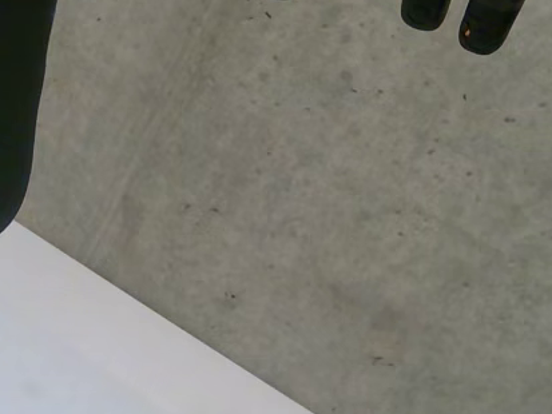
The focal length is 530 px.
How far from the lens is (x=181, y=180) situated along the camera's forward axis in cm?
71.1

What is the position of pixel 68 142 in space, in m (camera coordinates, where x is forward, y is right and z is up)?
(0.737, -0.295, 0.092)

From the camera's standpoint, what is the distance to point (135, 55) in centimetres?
70.2

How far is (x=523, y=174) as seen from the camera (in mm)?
626

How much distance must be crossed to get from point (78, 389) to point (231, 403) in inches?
7.57

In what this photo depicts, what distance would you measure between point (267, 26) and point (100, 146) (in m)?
0.285

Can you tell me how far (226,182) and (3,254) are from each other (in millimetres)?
301

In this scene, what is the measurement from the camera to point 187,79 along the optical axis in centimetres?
69.2

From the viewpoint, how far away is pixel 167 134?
2.319ft

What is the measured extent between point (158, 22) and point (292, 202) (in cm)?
30.2

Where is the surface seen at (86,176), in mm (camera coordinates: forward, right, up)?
(738, -269, 43)

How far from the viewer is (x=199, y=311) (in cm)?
72.7

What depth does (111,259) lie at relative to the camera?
2.442ft

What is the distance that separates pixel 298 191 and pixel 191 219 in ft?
0.497

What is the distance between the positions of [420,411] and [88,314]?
43.1cm

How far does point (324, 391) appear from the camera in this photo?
70.6 cm

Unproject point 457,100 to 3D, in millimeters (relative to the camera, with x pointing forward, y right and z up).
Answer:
(630, 218, 128)

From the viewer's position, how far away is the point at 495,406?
26.27 inches
